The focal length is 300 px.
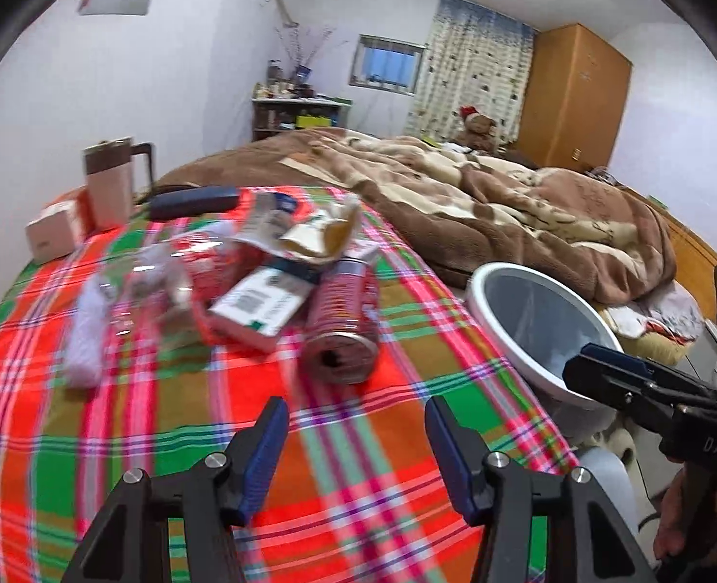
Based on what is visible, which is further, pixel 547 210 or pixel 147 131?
pixel 147 131

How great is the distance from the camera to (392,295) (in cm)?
28.9

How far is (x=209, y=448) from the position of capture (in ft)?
0.45

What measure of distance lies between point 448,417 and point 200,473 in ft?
0.27

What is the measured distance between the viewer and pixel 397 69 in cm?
208.5

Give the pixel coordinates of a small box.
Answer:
[52, 228]

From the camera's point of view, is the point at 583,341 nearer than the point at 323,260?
No

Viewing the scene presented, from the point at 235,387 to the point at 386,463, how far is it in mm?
108

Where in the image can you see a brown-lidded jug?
[110, 179]

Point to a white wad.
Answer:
[83, 334]

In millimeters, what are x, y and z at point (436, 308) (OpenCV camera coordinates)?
(76, 16, 282)

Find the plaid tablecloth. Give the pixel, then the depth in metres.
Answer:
[362,470], 0.146 metres

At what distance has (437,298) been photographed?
295mm

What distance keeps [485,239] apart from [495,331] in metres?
0.41

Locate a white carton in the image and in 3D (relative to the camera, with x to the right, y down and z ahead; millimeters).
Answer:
[258,308], at (-75, 11, 213)

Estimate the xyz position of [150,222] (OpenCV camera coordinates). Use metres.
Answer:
(-0.299, -0.109, 0.348)

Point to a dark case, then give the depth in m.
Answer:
(192, 204), 0.376 m

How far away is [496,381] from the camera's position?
218mm

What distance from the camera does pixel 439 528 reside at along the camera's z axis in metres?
0.12

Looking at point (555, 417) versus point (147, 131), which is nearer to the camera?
point (555, 417)

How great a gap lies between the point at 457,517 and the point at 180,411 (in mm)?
180

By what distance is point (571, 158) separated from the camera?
155.6 cm

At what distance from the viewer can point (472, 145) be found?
2.19 meters
